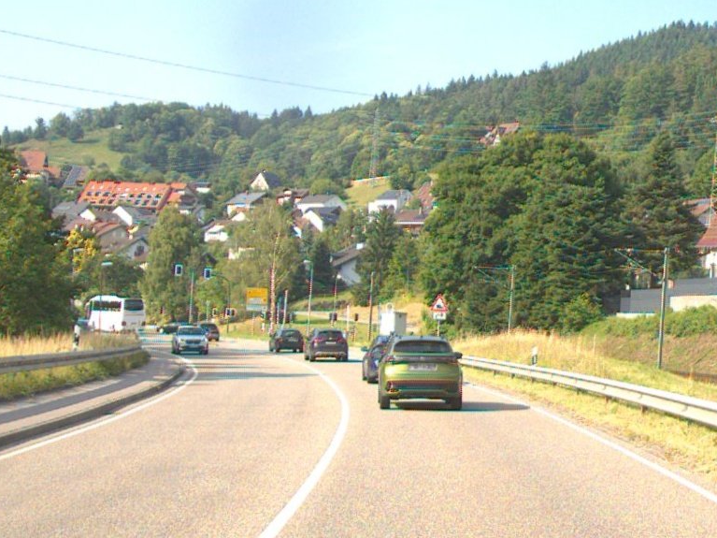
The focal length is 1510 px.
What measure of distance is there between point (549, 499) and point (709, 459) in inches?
162

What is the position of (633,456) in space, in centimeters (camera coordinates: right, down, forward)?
(363, 235, 1966)

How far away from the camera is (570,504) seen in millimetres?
13791

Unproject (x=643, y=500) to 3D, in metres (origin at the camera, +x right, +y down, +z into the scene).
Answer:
(2.70, 2.09, 14.08)

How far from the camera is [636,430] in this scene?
75.2 ft

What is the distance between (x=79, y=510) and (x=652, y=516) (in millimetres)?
5040

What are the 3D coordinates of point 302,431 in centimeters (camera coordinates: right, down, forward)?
(-88, 246, 2415)

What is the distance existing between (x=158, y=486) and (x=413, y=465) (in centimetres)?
337

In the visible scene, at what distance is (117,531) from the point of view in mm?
12178

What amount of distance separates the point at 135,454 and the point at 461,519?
804 cm

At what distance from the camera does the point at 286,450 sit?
2007 cm

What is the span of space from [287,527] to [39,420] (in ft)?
43.6

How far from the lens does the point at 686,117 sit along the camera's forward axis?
20.4 metres

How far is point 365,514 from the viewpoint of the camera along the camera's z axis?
1318 cm

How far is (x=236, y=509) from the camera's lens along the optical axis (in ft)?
45.0

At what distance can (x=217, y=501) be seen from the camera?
14297 millimetres

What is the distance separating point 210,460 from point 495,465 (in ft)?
11.4

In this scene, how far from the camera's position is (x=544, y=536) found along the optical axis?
11624 millimetres
